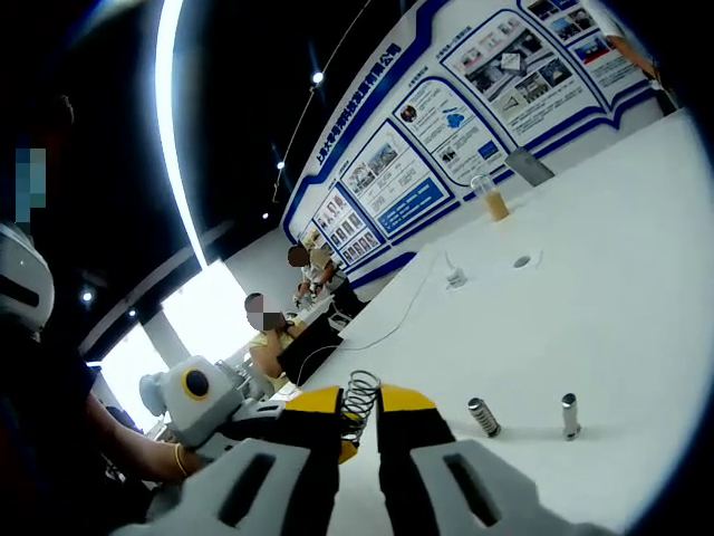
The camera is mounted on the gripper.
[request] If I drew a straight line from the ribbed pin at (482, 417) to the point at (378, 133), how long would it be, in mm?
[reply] Somewhere around 2645 millimeters.
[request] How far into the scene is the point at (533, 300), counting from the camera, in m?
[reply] Somewhere near 0.282 meters.
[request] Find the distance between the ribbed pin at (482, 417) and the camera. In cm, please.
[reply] 15.7 centimeters.
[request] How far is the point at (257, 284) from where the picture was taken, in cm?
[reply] The depth is 458.6 centimeters.
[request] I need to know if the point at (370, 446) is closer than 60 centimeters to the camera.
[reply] Yes
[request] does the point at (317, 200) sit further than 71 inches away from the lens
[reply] Yes
